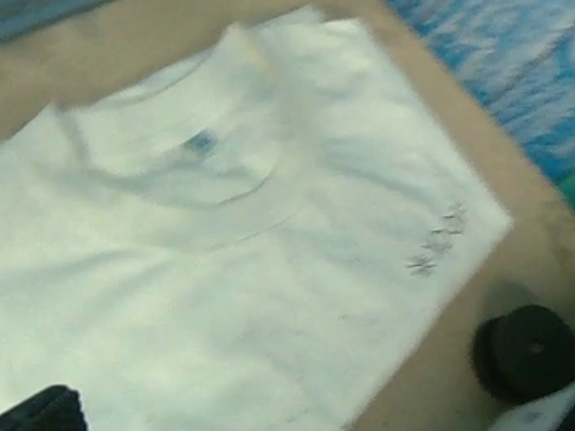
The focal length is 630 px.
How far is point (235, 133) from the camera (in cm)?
41.0
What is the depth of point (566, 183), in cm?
57.5
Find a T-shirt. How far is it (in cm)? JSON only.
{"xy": [218, 247], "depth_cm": 36.8}
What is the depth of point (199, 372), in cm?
33.0
